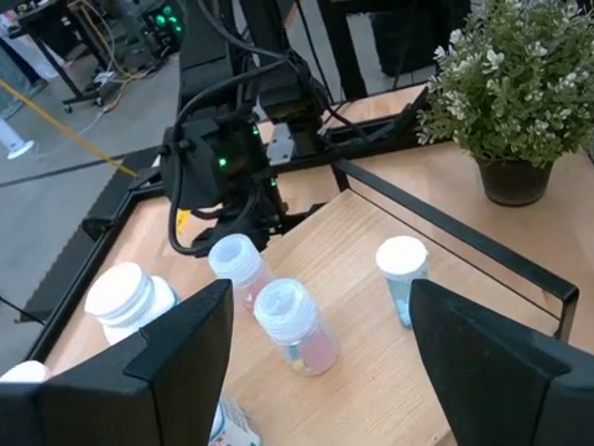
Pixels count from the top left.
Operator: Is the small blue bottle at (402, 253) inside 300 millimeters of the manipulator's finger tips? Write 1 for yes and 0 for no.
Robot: 1
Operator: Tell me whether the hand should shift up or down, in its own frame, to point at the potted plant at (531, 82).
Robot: up
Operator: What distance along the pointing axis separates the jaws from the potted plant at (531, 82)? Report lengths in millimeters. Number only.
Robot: 258
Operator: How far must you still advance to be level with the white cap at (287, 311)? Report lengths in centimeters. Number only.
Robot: 9.4
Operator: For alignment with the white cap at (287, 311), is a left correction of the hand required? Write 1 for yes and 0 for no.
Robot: 1
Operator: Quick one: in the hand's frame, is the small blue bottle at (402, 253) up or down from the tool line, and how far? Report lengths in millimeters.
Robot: 32 down
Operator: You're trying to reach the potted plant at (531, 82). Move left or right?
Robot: right
